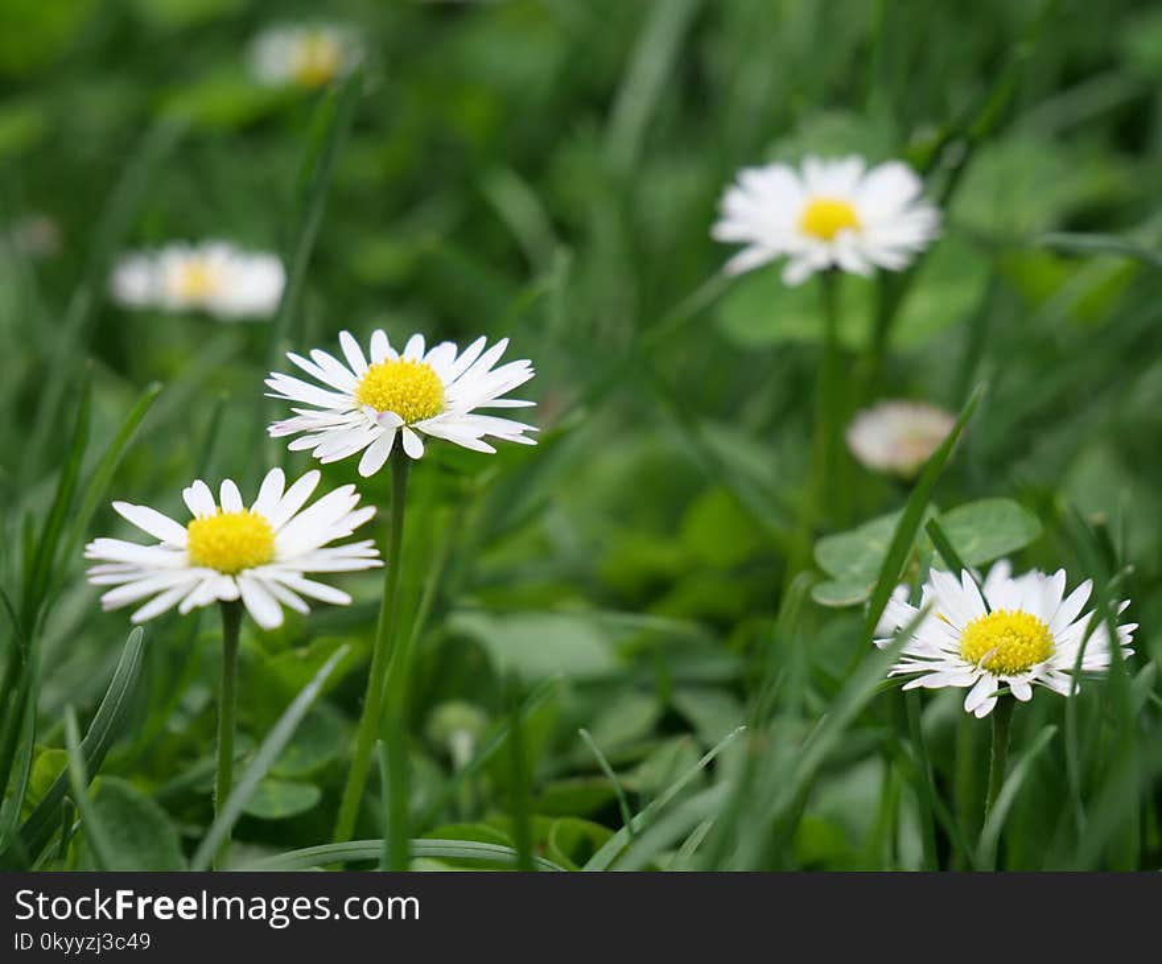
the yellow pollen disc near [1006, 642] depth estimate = 189 millimeters.
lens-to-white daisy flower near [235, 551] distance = 181 millimeters.
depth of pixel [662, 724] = 256 millimeters.
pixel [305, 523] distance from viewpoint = 187 millimeters.
